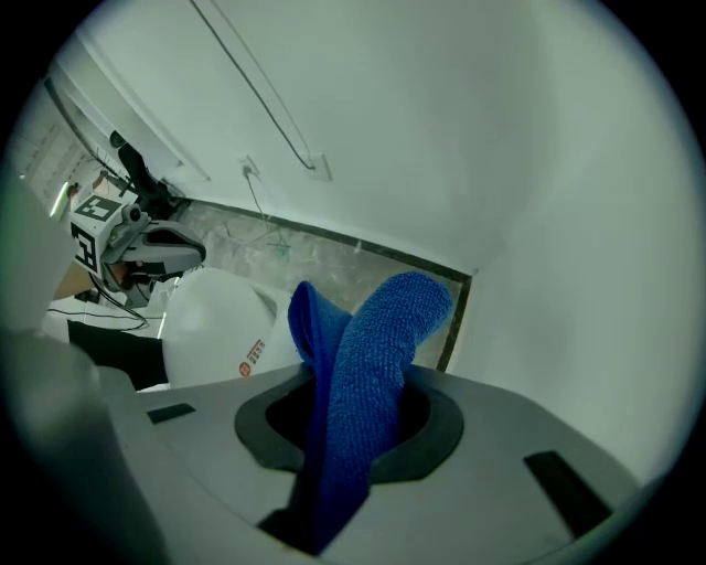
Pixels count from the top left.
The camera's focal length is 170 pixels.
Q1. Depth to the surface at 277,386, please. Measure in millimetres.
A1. 66

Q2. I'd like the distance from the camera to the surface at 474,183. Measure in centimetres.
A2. 29.2

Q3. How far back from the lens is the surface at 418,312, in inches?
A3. 3.2

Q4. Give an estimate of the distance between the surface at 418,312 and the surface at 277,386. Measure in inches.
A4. 3.1

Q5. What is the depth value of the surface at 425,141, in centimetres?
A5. 26.5

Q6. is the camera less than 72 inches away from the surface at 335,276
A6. yes

